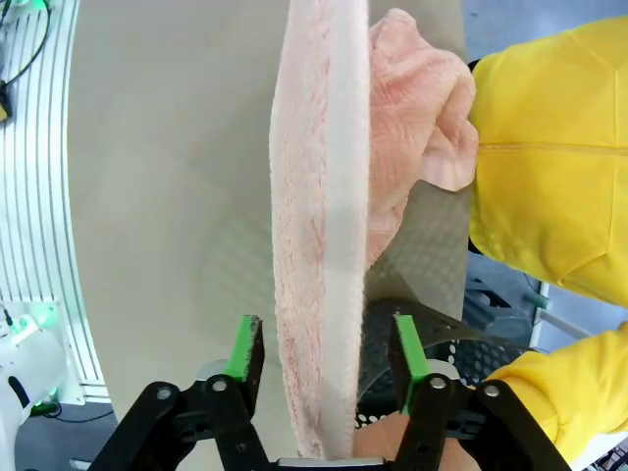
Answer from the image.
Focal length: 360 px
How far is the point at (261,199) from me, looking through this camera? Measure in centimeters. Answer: about 46.7 cm
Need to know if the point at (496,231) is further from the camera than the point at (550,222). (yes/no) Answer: yes
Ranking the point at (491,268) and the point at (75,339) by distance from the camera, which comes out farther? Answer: the point at (491,268)
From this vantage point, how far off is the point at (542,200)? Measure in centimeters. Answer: about 37.6 cm
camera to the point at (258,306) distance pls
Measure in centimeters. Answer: about 49.4 cm
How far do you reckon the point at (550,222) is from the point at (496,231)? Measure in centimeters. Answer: about 13.4 cm
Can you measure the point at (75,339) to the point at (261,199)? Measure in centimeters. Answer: about 49.8 cm
